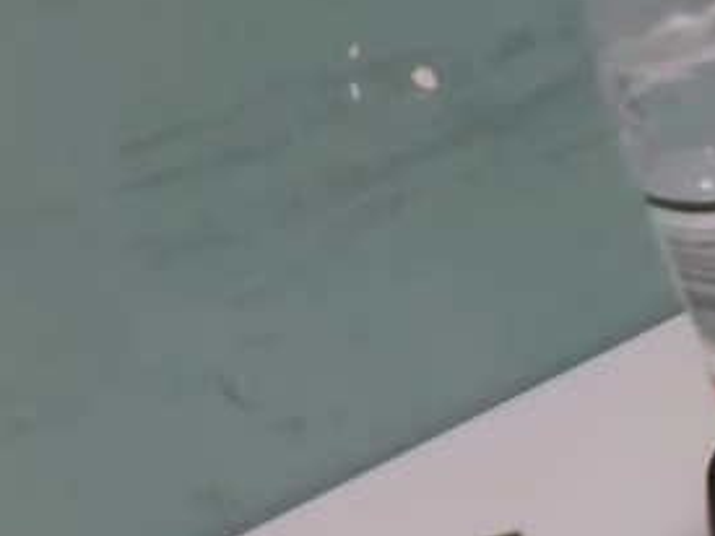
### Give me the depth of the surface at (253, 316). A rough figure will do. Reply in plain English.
That's 55 centimeters.

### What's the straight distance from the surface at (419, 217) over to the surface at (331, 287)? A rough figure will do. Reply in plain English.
Straight line: 4 centimeters.

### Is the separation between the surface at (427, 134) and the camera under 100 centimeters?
Yes

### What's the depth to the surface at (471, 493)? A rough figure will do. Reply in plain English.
Maybe 52 centimeters.

